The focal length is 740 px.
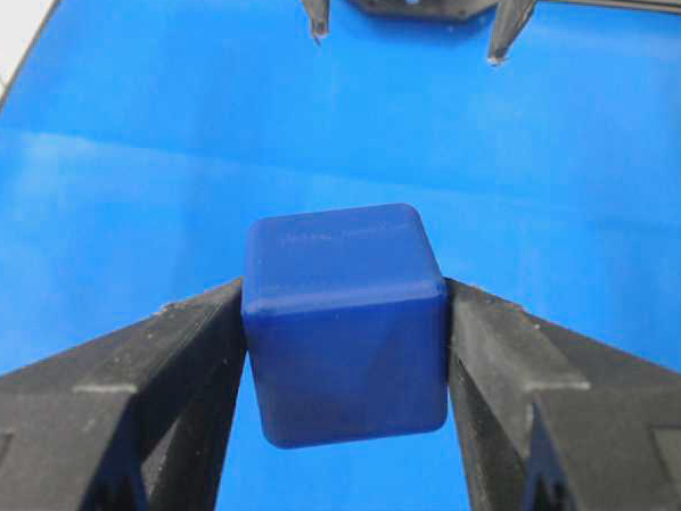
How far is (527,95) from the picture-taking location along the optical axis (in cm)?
59.8

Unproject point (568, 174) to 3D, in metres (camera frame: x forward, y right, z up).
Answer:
(0.553, 0.170, 0.060)

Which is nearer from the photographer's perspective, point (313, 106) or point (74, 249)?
point (74, 249)

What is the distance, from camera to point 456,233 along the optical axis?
0.52 metres

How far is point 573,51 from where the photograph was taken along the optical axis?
627mm

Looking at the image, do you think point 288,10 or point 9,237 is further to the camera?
point 288,10

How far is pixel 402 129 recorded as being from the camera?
57.2 cm

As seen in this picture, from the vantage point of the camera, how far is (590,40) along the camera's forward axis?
63.5cm

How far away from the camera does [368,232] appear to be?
0.15m

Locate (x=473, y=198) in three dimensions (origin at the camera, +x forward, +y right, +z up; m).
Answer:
(0.536, 0.096, 0.041)

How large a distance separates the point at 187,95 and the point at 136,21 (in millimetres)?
99

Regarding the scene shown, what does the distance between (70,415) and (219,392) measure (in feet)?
0.16

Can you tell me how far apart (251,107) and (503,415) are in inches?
19.51

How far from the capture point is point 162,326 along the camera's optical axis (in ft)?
0.38

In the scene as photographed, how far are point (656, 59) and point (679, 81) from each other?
0.094ft

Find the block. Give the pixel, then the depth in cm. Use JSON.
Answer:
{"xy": [344, 327], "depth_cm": 13.2}

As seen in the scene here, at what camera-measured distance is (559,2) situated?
0.66 m
